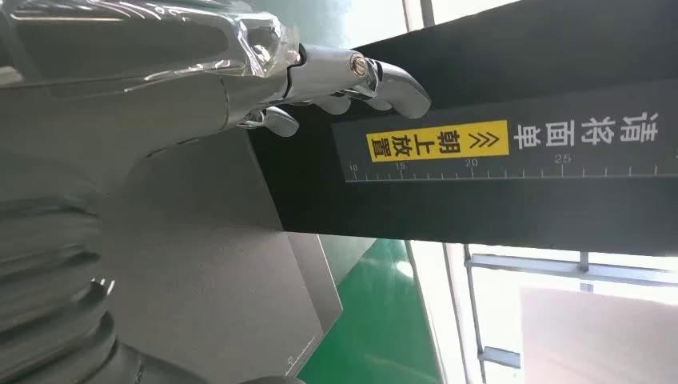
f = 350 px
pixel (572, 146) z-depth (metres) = 0.163
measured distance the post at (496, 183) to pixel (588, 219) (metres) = 0.047
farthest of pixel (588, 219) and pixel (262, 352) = pixel (262, 352)
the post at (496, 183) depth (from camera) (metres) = 0.191
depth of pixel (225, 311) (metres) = 0.258
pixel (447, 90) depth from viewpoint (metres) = 0.182
